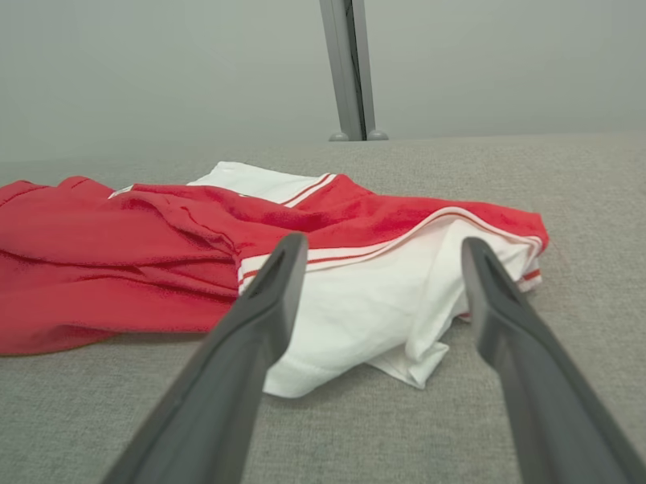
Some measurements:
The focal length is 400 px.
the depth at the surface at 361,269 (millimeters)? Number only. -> 192
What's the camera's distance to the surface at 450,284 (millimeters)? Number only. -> 170
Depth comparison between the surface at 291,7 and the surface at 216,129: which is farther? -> surface at 216,129
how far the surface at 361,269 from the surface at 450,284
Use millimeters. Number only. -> 44
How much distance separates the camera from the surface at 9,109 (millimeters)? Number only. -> 847
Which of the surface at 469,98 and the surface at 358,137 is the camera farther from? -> surface at 358,137
